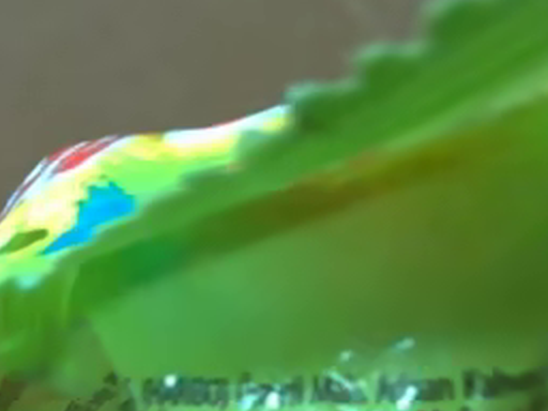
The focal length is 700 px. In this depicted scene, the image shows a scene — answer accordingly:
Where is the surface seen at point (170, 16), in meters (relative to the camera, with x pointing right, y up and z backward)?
(-0.057, 0.107, -0.406)

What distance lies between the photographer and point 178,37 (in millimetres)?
415

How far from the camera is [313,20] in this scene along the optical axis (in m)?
0.378

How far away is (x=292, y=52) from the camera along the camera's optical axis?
397mm

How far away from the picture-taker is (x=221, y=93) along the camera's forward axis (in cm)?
43.7

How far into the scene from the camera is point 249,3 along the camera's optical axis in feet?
1.257

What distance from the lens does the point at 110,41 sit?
43.4 centimetres

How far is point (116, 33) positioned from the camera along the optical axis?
1.402 feet

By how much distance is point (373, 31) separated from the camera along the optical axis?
0.370 m

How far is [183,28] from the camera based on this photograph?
41.0cm
